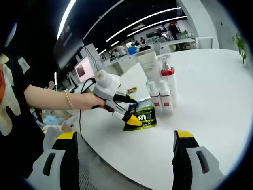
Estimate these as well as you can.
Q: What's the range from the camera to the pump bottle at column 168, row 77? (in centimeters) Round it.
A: About 20 cm.
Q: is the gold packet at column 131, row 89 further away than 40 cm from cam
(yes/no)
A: Yes.
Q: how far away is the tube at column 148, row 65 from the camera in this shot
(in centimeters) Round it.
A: About 23 cm.
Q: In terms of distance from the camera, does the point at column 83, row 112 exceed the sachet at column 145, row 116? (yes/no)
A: Yes.
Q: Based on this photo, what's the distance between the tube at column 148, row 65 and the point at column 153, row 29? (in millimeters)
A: About 5884 mm.
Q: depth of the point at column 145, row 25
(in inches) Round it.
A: About 155 in.
